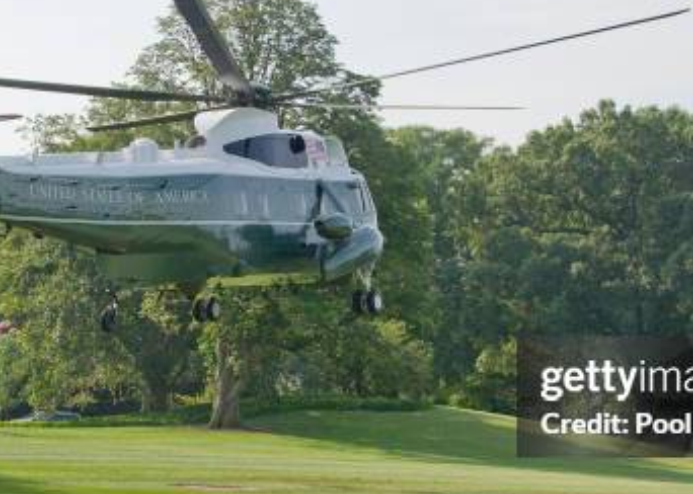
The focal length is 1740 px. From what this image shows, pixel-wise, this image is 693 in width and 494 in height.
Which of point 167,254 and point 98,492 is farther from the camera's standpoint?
point 167,254

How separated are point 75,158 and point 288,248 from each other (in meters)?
7.39

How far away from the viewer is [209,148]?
42703mm

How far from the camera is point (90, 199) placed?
1507 inches

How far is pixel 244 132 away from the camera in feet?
142

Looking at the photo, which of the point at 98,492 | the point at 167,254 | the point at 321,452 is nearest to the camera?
the point at 98,492

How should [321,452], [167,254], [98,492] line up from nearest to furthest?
[98,492]
[167,254]
[321,452]

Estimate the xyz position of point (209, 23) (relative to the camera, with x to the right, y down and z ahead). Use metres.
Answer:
(-3.33, -5.46, 42.49)

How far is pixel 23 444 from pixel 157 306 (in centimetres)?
1842

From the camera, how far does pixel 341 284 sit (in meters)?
79.7

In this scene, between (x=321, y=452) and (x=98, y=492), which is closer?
(x=98, y=492)

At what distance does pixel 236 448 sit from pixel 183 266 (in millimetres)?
27377

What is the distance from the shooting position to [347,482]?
1685 inches

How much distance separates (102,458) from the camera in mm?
51139

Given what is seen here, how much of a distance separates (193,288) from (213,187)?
12.5 ft

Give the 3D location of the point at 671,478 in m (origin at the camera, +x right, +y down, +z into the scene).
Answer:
(11.68, 8.33, 62.04)

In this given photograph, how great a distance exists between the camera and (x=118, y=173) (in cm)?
3898

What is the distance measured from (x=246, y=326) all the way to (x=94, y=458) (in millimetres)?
29409

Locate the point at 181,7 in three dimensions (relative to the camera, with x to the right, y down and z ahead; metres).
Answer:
(-3.95, -5.75, 41.79)

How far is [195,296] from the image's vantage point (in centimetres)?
4500

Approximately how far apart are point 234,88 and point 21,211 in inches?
359

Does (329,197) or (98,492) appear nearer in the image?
(98,492)

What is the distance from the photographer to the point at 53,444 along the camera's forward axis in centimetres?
6329
